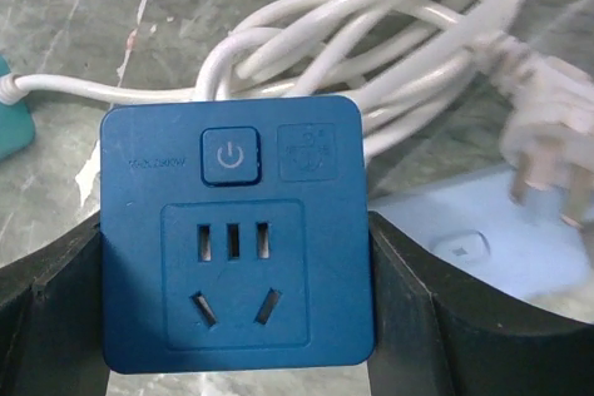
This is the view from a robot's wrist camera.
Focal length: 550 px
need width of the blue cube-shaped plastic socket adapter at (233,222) About 6 centimeters.
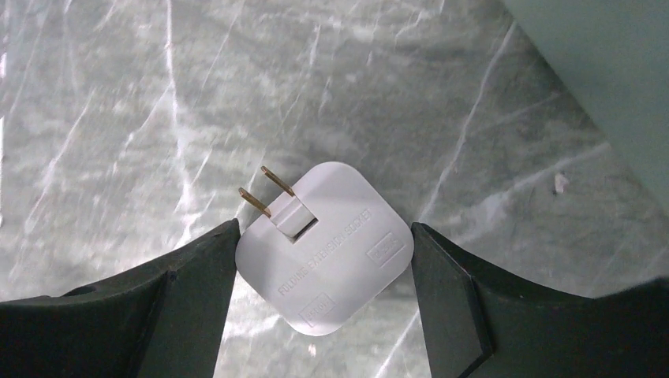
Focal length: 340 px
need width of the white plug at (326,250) About 6 centimeters.
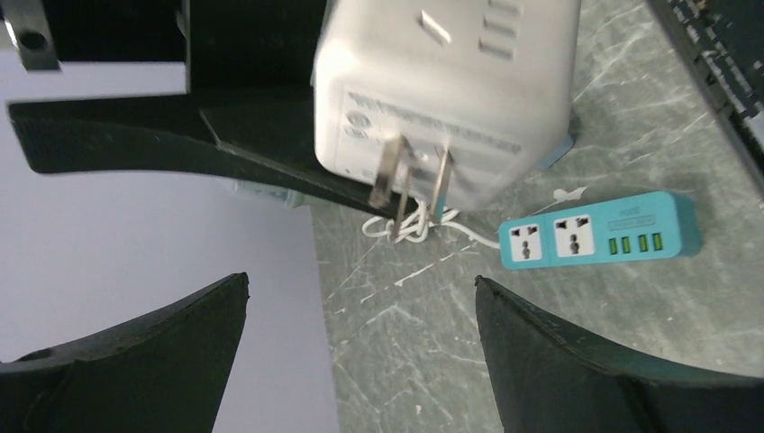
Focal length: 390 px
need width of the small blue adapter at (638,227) About 5 centimeters.
